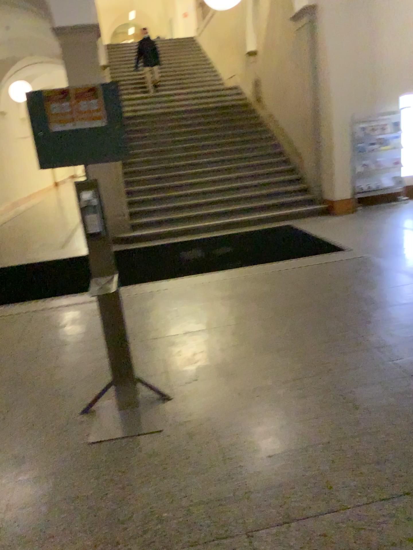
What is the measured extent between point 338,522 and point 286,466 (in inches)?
14.0

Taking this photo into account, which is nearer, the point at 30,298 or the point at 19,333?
the point at 19,333

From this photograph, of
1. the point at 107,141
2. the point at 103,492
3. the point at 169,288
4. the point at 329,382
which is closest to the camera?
the point at 103,492

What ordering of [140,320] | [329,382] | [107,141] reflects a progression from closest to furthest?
[107,141]
[329,382]
[140,320]

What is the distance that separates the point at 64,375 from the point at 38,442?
72 centimetres

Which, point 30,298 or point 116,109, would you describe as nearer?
point 116,109

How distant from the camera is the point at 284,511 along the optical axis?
1.82m

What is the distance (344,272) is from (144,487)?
3175 millimetres

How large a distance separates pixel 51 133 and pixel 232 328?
1.95 m

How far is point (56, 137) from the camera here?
2.45m

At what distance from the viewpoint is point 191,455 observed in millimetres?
2199

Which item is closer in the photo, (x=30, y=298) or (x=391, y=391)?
(x=391, y=391)

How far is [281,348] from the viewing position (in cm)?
318

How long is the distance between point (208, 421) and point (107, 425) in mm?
559

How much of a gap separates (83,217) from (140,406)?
44.6 inches

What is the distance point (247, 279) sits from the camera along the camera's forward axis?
15.5 feet

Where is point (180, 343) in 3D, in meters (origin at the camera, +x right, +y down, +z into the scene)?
(-0.19, 0.56, 3.41)

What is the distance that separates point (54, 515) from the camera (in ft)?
6.35

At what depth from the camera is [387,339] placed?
312 centimetres

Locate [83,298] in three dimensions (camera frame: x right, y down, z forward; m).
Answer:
(-1.25, 0.31, 4.69)

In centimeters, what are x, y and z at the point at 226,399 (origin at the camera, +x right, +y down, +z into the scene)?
(12, 76, 264)

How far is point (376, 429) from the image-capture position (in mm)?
2221

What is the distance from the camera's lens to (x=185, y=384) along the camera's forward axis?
2846 millimetres
